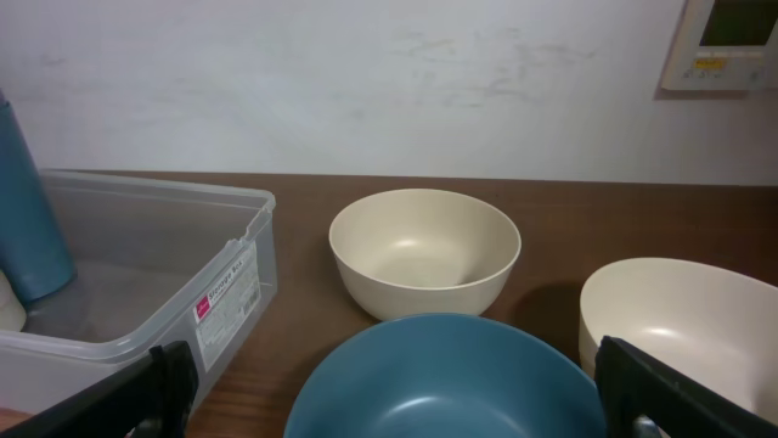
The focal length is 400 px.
> Which side of the blue cup at column 37, row 262 is the container at column 168, row 239 on in the image, left or right?
right
> Which side of the frame should the label at column 223, row 309 be slid toward to align with the gripper?
right
> Is the blue bowl at column 446, row 376 at a distance of more than 30 cm from the gripper's fingertips, in a straight line?
no
> Relative to where the blue bowl at column 446, row 376 is in the frame, is the container at column 168, row 239 up or down?
up
> Which way does the container at column 168, row 239 have to go in the picture to reach the label at column 223, row 309? Up or down?
down
> Regarding the picture, is the blue cup at column 37, row 262 down or up from the blue bowl at column 446, row 376?
up
